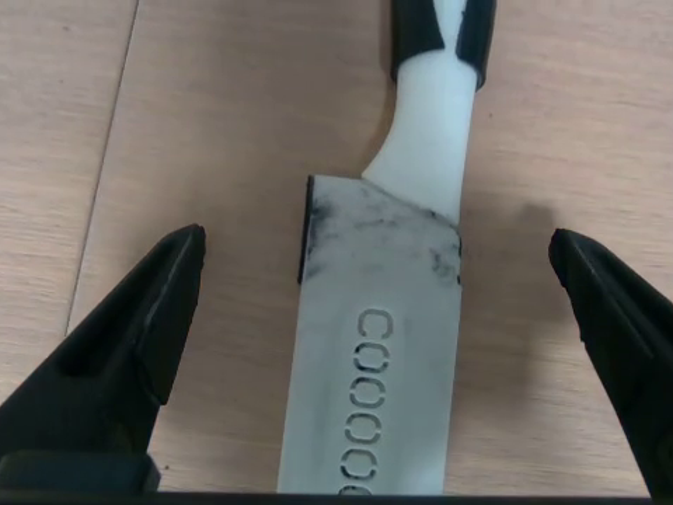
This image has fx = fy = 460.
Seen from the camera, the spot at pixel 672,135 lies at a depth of 16.1 centimetres.
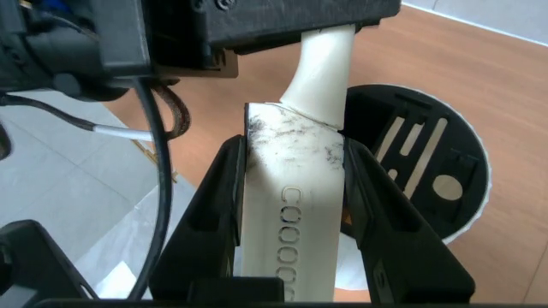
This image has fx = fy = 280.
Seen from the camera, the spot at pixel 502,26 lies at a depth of 51.8 centimetres.
